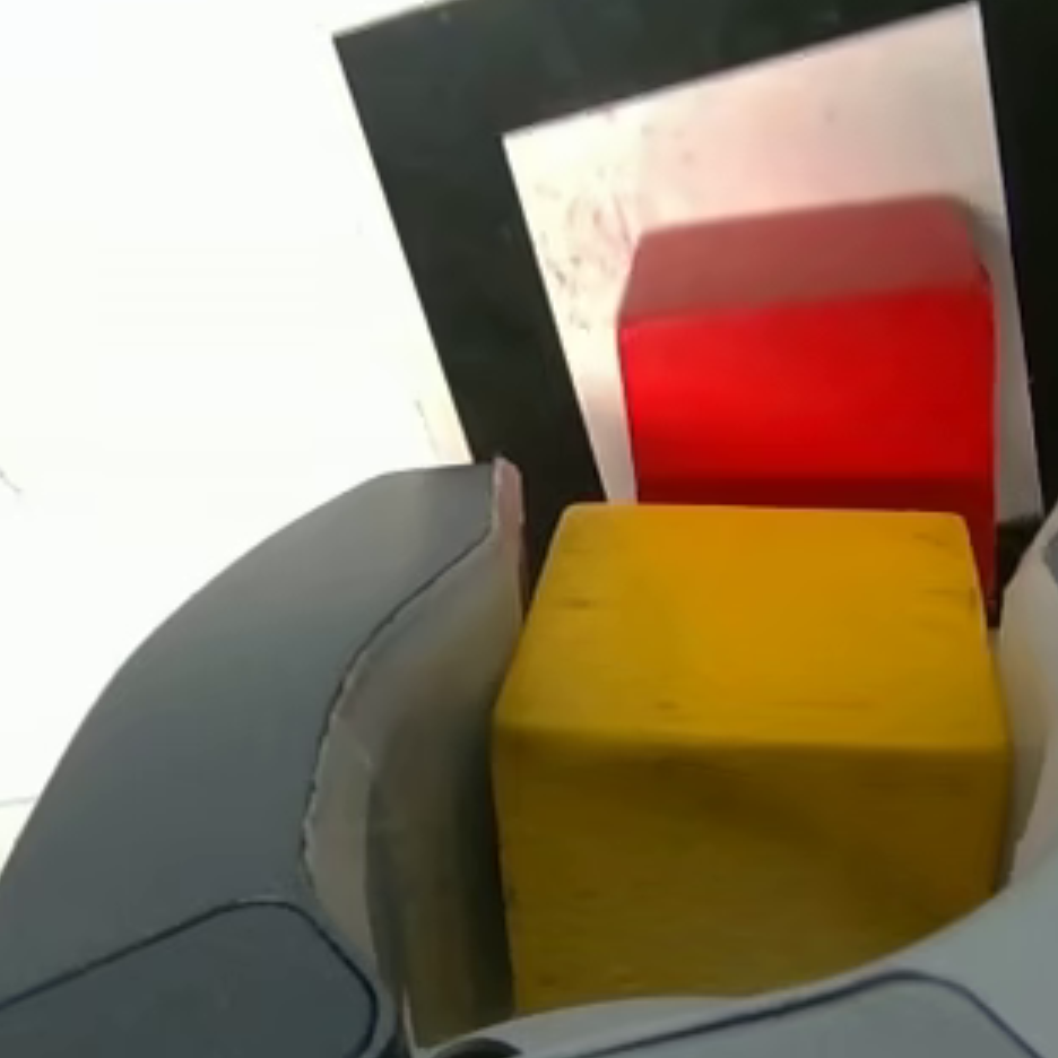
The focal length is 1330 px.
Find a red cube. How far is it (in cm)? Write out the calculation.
Position in the image: (805, 388)
Edges: (622, 393), (998, 393)
Size in pixels = 998 − 622 = 376 px
Physical size ≈ 4.0 cm
Depth = focal length × physical size / size in pixels = 1330 × 4.0 / 376 = 14.1 cm
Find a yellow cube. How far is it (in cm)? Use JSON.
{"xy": [751, 747], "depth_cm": 10.4}
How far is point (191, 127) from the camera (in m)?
0.18
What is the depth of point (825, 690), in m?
0.11
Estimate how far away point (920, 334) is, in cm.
13.9
